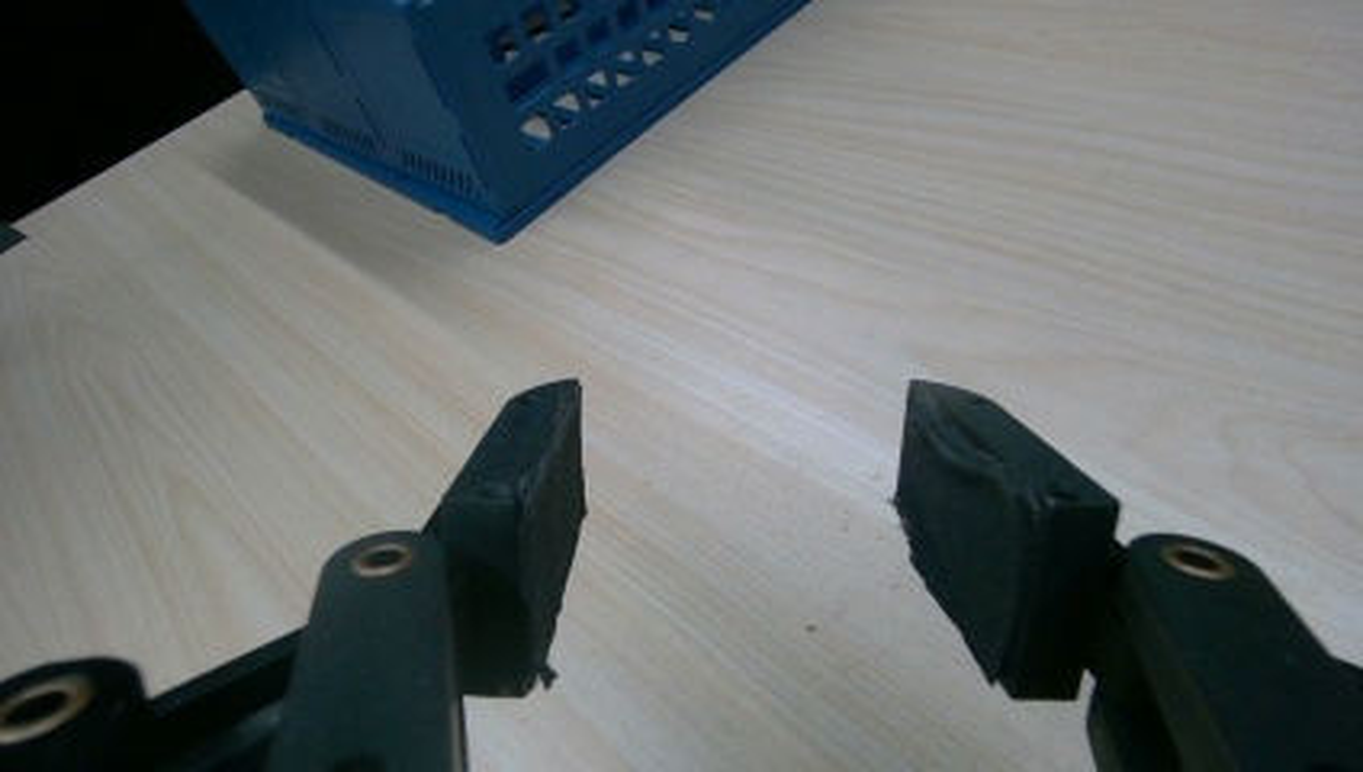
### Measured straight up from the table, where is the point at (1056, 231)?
0.0 cm

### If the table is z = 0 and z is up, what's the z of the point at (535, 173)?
1.6 cm

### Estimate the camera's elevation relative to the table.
16.4 cm

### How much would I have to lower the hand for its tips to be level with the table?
7.4 cm

